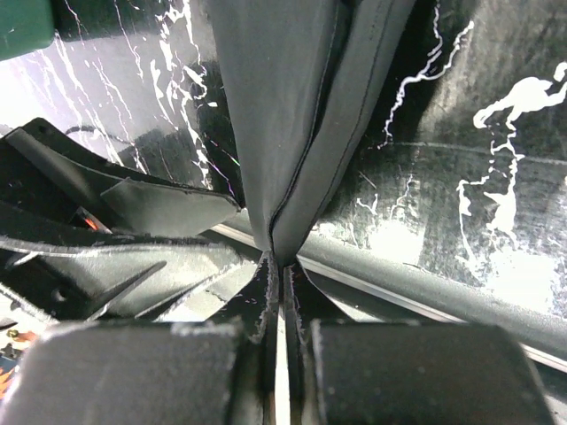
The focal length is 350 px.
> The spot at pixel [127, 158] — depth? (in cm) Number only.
27.4
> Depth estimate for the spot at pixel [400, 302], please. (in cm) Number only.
18.7
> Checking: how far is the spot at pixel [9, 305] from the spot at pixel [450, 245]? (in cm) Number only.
18.3
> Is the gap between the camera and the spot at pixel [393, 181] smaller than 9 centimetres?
no
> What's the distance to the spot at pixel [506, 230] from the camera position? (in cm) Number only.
12.0
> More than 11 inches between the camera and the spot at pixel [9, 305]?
no
